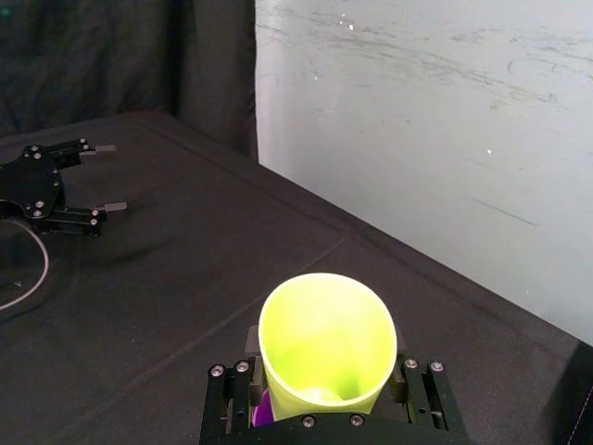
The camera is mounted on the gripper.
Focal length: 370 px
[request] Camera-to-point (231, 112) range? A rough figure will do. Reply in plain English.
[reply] Close to 835 millimetres.
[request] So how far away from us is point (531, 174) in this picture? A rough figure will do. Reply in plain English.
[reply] I'd estimate 553 millimetres.
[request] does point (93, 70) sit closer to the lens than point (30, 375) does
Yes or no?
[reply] No
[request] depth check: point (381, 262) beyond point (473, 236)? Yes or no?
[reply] No
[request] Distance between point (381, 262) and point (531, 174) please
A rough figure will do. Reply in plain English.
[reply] Just about 316 millimetres.
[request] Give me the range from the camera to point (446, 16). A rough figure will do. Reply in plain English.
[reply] Point (446, 16) sits about 558 millimetres away.
